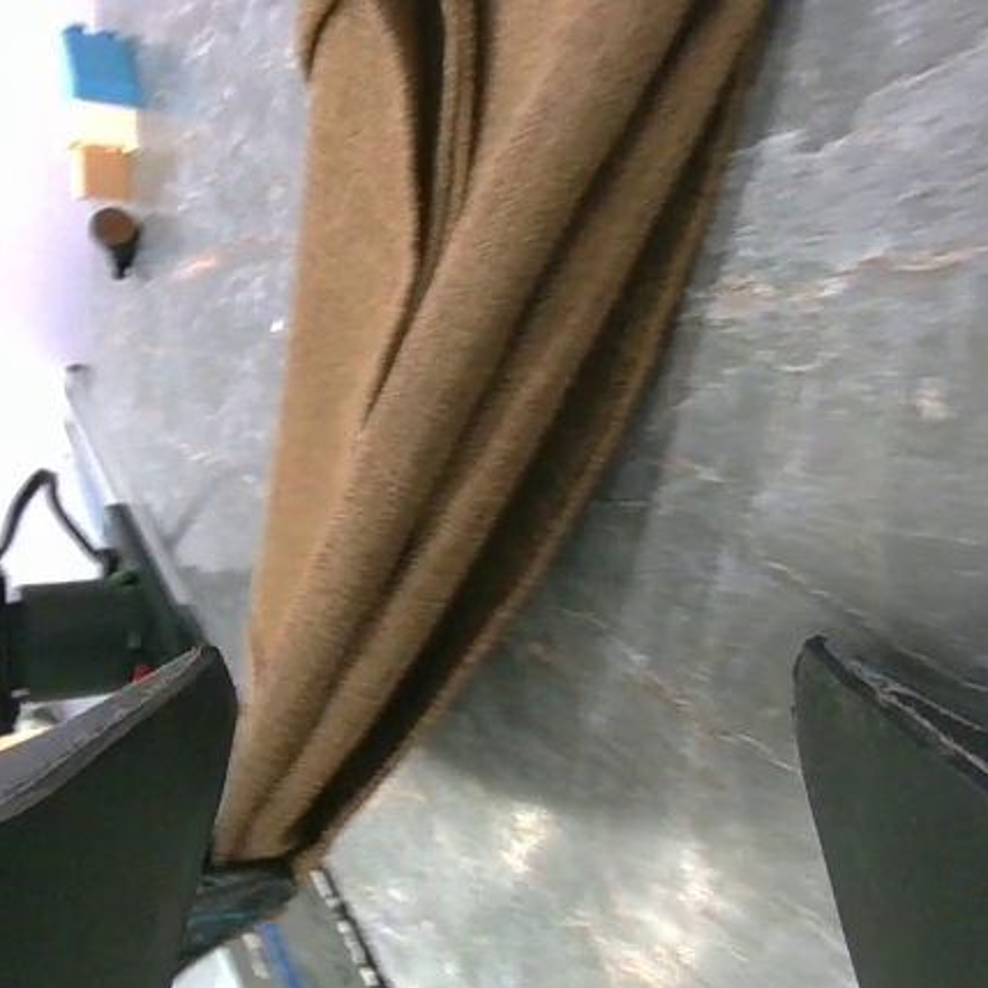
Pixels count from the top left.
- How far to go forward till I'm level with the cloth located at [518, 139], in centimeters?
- 7.7 centimeters
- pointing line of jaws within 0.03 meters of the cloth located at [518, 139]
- No
